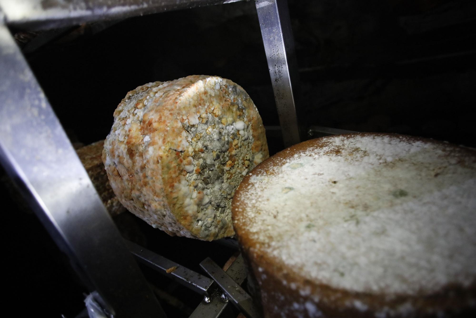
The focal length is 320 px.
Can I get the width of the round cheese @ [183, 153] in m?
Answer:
roughly 0.190m
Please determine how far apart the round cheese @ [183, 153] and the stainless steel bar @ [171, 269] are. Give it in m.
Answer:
roughly 0.158m
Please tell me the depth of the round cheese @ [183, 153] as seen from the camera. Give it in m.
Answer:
roughly 0.353m
